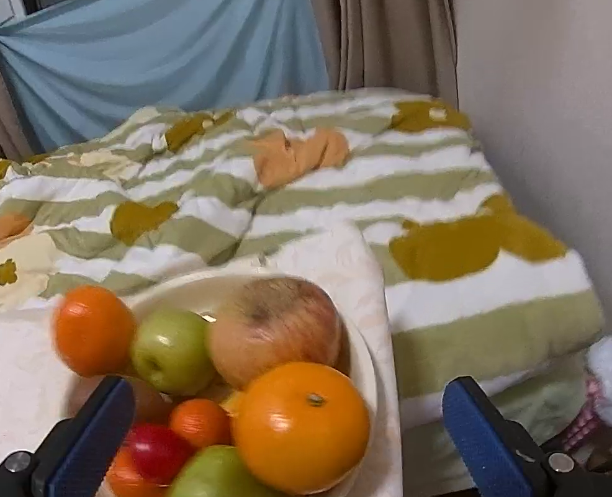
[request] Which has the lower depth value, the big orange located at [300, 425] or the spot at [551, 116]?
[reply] The big orange located at [300, 425] is nearer the lens.
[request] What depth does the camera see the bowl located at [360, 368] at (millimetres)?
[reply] Approximately 193 millimetres.
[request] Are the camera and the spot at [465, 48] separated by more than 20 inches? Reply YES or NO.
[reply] YES
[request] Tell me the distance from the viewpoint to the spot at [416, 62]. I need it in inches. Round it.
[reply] Estimated at 47 inches.
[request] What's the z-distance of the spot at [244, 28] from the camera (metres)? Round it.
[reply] That's 1.23 metres.
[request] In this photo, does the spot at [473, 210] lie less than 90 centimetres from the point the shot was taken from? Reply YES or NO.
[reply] YES
